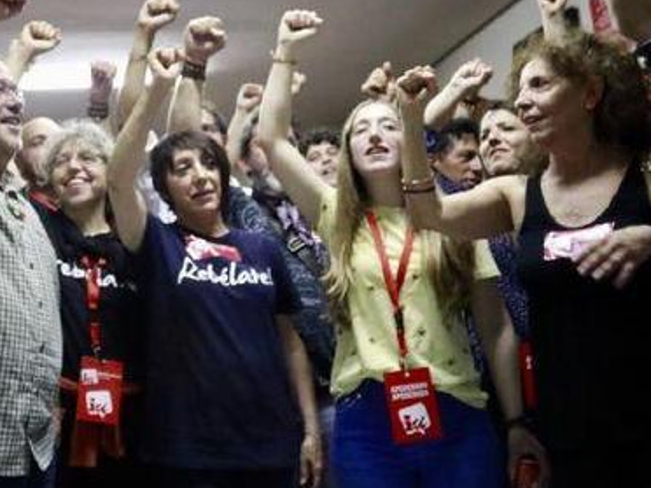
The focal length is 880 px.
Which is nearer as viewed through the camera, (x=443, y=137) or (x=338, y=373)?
(x=338, y=373)

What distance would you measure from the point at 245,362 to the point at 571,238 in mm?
767

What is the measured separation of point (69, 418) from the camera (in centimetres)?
206

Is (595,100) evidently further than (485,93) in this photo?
No

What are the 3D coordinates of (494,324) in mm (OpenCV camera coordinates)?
(406, 197, 2251)

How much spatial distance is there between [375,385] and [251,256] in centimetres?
45

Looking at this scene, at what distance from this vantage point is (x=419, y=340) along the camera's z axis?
7.04 feet

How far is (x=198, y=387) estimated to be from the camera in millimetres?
2005

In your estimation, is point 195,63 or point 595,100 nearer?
point 595,100

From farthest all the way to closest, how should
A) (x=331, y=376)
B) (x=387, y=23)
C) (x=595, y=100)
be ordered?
(x=387, y=23) > (x=331, y=376) > (x=595, y=100)

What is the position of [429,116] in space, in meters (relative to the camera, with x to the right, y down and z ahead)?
(0.34, -0.43, 3.02)

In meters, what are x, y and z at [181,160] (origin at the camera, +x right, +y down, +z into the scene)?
(-0.38, -0.22, 2.28)

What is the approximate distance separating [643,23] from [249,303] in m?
1.07

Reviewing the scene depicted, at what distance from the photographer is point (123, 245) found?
2.20 metres

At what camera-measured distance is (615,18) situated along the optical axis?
79.2 inches

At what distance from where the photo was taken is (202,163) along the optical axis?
2278mm

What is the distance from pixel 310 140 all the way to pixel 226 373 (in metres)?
1.54

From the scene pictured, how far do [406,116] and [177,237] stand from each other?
64 cm

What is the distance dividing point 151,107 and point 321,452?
994 mm

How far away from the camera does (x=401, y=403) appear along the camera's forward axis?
202 centimetres

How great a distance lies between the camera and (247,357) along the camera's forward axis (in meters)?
2.07

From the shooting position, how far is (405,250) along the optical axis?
2.25 metres

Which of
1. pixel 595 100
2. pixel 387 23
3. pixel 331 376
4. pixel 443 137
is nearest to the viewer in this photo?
pixel 595 100
